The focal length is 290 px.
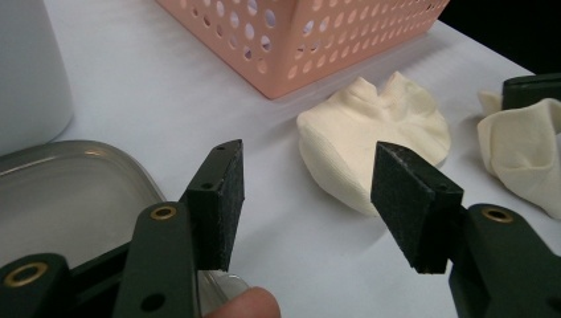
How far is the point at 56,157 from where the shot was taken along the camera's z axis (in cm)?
13.4

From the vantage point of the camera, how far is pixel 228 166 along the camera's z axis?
0.086 m

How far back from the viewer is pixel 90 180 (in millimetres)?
131

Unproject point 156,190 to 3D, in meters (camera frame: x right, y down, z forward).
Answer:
(-0.059, 0.015, 0.136)

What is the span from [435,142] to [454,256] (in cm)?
14.6

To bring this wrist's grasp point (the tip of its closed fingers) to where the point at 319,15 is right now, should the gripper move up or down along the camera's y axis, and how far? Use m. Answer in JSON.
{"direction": "up", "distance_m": 0.089}

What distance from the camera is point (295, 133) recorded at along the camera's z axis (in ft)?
0.613

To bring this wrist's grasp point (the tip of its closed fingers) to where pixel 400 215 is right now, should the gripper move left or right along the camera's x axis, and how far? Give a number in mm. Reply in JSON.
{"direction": "right", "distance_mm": 27}

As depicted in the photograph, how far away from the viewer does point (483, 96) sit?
22.1 cm

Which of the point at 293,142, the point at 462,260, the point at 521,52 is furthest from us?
the point at 521,52

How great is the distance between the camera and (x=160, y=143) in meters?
0.158

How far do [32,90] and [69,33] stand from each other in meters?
0.109

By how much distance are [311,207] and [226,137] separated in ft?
0.212

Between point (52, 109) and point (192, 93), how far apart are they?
77 mm

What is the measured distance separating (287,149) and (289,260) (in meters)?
0.069

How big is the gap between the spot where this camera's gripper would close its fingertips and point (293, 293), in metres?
0.053

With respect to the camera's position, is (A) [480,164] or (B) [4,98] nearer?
(B) [4,98]

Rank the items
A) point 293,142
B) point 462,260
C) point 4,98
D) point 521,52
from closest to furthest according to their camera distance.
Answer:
point 462,260, point 4,98, point 293,142, point 521,52

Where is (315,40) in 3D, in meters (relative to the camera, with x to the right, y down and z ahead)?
(0.022, -0.074, 0.178)

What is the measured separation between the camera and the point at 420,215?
2.99 inches

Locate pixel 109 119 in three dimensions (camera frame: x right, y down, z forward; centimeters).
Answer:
(-9.6, -2.2, 16.0)

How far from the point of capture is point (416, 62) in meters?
0.288

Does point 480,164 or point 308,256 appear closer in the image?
point 308,256

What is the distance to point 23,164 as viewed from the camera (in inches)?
5.04

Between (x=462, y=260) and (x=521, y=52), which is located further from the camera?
(x=521, y=52)

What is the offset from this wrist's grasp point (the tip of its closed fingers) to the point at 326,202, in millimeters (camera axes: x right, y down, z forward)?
(16, 16, 46)

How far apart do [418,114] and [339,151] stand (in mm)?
80
